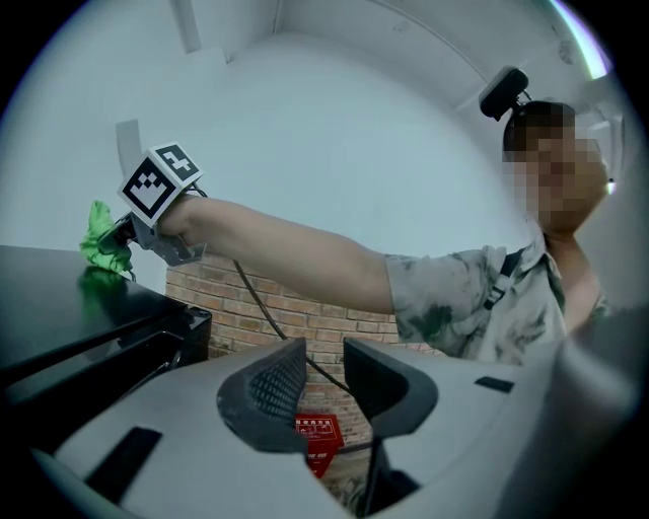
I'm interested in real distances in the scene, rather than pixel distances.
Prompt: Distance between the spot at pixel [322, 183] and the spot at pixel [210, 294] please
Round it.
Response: ~63 cm.

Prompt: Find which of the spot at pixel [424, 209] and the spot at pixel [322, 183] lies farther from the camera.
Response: The spot at pixel [424, 209].

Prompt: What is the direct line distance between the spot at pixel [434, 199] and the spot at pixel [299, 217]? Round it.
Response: ~69 cm.

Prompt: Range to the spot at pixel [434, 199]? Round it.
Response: ~66 cm.

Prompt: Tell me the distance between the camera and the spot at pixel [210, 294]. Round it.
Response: ~55 cm.

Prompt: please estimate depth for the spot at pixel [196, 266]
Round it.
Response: ~53 cm.

